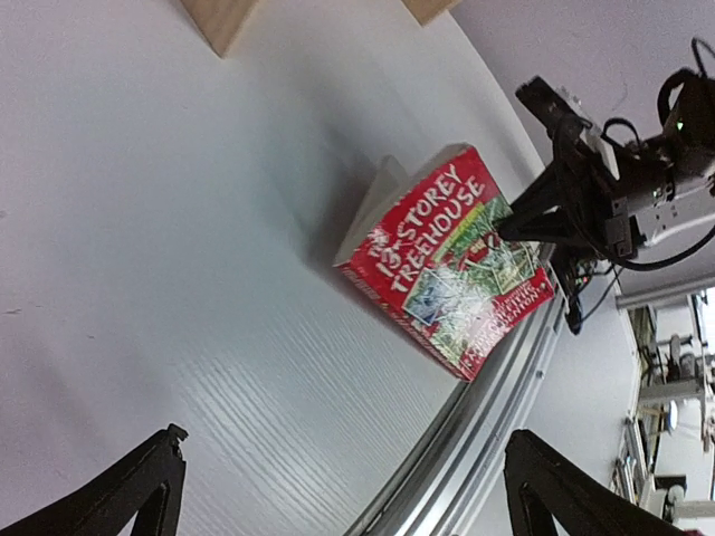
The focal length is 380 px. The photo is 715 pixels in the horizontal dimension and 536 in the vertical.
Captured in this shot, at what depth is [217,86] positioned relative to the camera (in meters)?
0.286

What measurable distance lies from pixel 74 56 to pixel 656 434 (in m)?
4.774

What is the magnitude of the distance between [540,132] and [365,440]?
0.688 metres

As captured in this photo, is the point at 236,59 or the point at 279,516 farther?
the point at 236,59

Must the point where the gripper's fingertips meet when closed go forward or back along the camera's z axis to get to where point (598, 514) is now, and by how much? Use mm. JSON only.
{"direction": "back", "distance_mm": 42}

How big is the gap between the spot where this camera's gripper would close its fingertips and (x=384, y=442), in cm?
23.1

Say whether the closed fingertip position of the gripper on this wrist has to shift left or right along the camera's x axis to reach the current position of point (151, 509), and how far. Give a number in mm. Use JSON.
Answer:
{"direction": "left", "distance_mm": 51}

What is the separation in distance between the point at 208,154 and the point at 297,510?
27.5 centimetres

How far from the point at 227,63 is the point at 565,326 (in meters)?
0.590

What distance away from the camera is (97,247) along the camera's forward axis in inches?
8.14

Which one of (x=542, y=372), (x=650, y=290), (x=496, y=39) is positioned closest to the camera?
(x=542, y=372)

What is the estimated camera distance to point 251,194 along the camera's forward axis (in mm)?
283

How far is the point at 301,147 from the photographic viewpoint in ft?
1.057

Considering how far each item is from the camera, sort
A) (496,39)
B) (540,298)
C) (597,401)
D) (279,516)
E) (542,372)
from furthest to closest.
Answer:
(496,39)
(597,401)
(542,372)
(540,298)
(279,516)

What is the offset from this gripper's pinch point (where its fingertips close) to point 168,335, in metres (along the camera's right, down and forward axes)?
(-0.114, -0.006, 0.129)

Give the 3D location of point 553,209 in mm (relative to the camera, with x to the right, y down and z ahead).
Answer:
(174, -45, 288)

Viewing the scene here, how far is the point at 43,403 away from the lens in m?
0.163

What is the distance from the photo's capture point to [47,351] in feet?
0.569

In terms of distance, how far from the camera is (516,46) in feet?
2.036

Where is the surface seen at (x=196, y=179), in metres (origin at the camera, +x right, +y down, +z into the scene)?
(-0.110, -0.060, 0.258)

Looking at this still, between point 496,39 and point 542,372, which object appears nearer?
point 542,372

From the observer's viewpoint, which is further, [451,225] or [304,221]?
[304,221]

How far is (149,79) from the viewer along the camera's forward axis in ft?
0.820

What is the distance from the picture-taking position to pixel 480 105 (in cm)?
56.2

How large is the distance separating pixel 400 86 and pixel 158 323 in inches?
15.16

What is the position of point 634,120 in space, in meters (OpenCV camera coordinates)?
(0.556, -0.276, 0.558)

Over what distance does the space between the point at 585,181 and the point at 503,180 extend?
303mm
